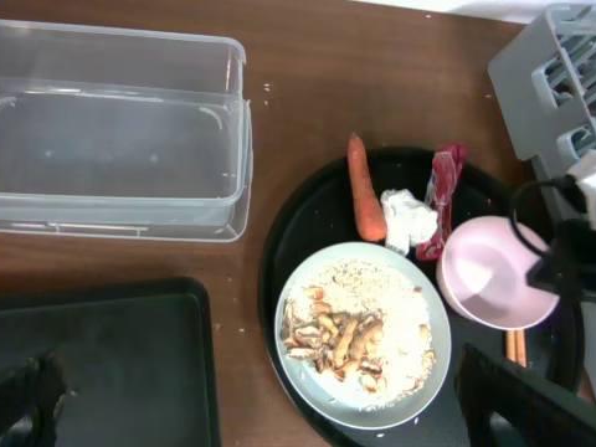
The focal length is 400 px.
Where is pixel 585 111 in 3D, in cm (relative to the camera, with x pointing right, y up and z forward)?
(32.0, 12.6, 47.5)

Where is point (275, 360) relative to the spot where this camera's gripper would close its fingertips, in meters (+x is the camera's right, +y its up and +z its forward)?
(-0.014, -0.101, 0.300)

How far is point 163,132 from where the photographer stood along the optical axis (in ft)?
1.56

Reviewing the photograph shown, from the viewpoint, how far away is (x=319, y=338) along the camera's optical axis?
417 millimetres

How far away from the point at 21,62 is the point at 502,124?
617 millimetres

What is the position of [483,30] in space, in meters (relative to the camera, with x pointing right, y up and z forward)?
(0.284, 0.297, 0.641)

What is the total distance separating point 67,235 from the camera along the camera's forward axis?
0.41m

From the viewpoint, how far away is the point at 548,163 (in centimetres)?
52.5

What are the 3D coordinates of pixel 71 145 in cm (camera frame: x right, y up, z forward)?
(-26.4, 9.1, 44.8)

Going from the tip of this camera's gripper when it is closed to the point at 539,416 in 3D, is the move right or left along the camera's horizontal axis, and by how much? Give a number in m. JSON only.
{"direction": "right", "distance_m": 0.050}

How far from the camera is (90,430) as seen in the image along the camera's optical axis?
0.36 metres

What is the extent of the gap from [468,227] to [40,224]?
0.47 m

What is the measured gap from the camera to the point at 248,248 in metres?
0.45

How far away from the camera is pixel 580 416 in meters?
0.07

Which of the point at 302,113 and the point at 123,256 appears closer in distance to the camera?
the point at 123,256

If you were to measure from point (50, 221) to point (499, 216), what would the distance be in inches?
20.58

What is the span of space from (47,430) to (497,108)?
643mm

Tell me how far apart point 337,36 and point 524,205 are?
34.0 centimetres

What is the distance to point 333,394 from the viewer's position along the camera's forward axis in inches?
15.99

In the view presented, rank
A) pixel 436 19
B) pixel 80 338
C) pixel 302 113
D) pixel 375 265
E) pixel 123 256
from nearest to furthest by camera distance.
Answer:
1. pixel 80 338
2. pixel 123 256
3. pixel 375 265
4. pixel 302 113
5. pixel 436 19

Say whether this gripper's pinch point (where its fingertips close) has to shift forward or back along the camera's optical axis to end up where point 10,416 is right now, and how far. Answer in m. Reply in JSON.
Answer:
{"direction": "back", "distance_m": 0.023}

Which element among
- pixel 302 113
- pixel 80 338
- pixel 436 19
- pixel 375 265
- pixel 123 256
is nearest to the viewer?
pixel 80 338

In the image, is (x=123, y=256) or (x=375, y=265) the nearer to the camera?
(x=123, y=256)

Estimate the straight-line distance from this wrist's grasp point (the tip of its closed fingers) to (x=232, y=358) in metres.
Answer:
0.33

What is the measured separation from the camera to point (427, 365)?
435 mm

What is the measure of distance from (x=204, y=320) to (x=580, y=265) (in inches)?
13.61
